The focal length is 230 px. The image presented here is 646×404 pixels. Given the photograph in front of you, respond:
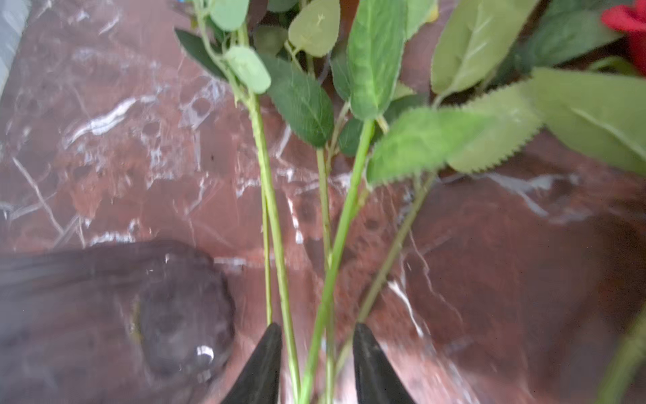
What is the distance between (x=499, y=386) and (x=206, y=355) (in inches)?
5.89

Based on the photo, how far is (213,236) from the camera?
6.43 inches

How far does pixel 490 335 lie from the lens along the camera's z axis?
0.11 m

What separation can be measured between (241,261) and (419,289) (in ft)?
0.36

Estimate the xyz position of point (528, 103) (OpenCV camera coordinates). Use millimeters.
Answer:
(97, -43, 103)

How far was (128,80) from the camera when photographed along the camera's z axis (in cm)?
22.2

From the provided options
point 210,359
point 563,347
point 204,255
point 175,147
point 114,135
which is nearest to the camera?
point 563,347

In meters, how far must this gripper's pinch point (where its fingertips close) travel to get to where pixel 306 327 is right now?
0.04

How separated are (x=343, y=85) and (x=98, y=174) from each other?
236 mm

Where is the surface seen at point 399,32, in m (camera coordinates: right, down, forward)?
(0.036, -0.068, 0.097)

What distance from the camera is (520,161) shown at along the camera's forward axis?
11.6 cm

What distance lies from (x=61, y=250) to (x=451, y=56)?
339 millimetres

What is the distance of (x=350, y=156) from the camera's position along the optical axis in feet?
0.47

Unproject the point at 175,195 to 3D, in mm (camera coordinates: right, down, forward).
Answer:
(-111, -6, 181)

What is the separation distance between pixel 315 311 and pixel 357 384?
50 mm

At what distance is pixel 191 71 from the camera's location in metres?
0.20

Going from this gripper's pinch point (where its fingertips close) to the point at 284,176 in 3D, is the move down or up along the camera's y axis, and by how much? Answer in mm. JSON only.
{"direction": "up", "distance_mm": 68}

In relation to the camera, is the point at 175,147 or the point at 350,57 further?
the point at 175,147

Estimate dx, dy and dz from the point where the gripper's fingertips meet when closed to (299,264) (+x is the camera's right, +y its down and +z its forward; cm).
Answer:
(-0.8, -1.5, 4.7)

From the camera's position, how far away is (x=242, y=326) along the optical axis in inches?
5.72

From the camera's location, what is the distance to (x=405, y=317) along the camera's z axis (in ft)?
0.39

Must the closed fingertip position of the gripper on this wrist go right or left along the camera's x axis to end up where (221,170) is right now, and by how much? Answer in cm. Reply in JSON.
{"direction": "left", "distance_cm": 6.9}

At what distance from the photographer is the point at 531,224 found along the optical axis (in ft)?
0.36

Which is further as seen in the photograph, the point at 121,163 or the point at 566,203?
the point at 121,163

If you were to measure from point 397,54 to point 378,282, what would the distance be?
10.6cm

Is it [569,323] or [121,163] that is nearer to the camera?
[569,323]

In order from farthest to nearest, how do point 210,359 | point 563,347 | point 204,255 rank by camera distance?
point 204,255
point 210,359
point 563,347
